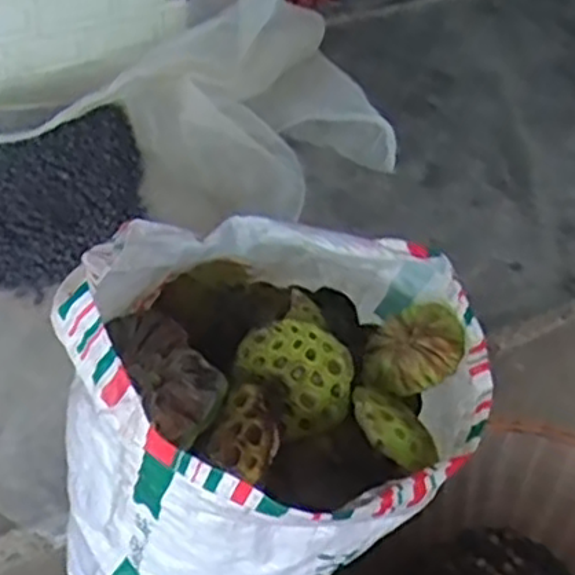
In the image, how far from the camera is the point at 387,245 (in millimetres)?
807

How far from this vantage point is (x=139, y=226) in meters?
0.82

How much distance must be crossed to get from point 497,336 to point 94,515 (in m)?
1.05

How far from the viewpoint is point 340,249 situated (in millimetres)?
823

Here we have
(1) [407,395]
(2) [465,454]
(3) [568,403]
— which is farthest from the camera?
(3) [568,403]

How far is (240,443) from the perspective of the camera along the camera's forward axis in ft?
2.24

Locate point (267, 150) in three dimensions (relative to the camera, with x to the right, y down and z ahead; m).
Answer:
(-0.044, -0.303, 1.797)

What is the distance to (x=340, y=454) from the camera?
741mm

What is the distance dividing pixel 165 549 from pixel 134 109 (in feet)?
4.16

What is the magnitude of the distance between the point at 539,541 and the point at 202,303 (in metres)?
0.74

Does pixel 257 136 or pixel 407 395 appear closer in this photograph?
pixel 407 395

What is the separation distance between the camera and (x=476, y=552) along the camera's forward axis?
1290 mm

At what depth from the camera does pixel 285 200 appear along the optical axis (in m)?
1.75

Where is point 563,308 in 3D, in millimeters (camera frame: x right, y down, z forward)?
(567, 44, 1685)

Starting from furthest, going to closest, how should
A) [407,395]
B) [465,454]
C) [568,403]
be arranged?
[568,403] > [407,395] > [465,454]

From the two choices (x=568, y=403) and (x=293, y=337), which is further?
(x=568, y=403)

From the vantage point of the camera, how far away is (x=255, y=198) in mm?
1710

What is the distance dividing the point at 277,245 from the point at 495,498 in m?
0.63

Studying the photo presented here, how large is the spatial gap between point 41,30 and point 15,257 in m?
0.62

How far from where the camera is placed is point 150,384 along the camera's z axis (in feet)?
2.30

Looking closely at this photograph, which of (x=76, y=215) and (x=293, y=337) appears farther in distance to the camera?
(x=76, y=215)

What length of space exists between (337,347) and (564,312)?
1.08 meters

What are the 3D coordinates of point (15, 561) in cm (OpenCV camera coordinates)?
(-43.8, 44.2, 132.1)
